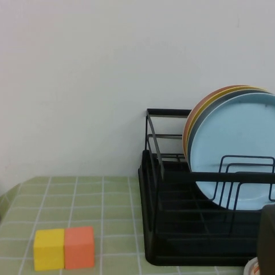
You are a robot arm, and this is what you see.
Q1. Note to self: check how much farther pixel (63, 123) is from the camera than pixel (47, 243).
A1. Pixel (63, 123) is 0.24 m farther back.

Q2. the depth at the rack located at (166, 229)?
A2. I'd estimate 0.50 m.

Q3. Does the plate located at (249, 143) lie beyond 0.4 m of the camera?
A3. Yes

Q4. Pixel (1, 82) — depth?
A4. That's 0.65 m.

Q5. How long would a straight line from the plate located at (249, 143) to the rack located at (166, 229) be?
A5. That's roughly 0.20 m.

